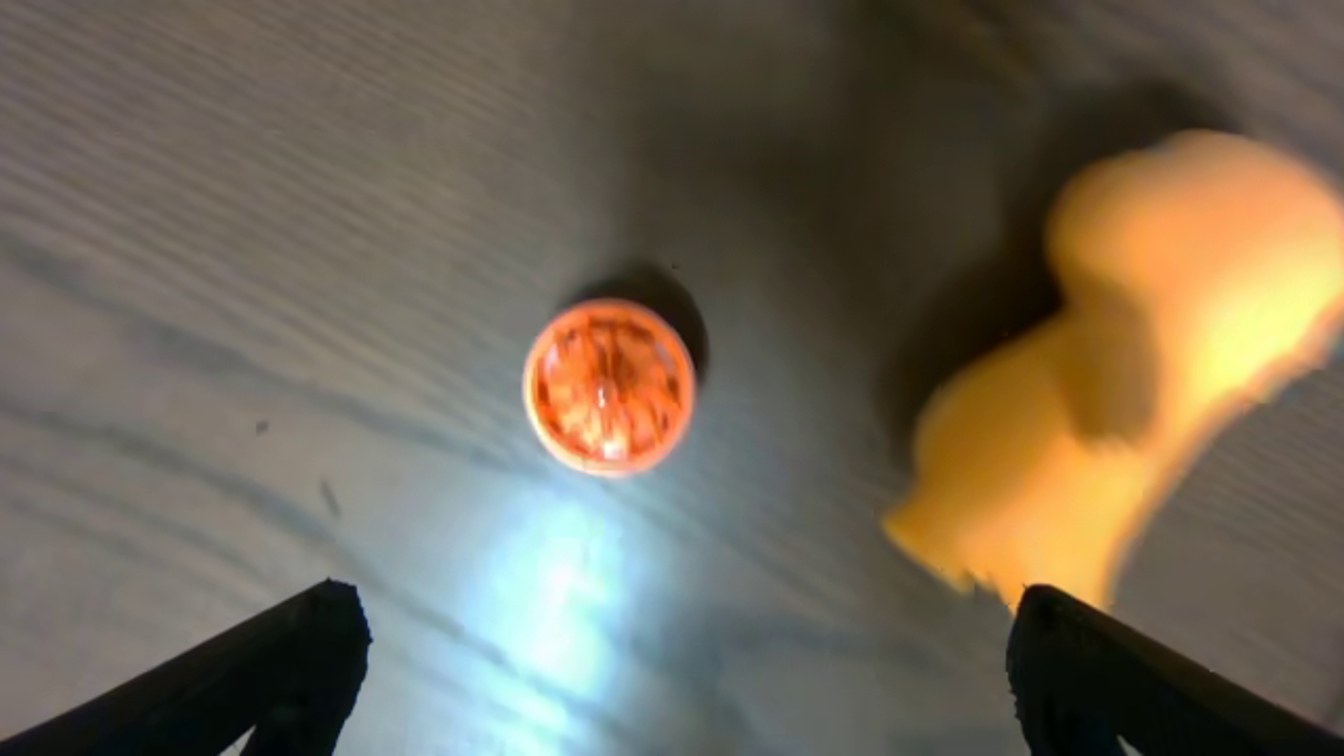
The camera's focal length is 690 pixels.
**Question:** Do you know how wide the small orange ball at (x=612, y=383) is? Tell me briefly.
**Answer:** The span of the small orange ball at (x=612, y=383) from edge to edge is 5.2 cm.

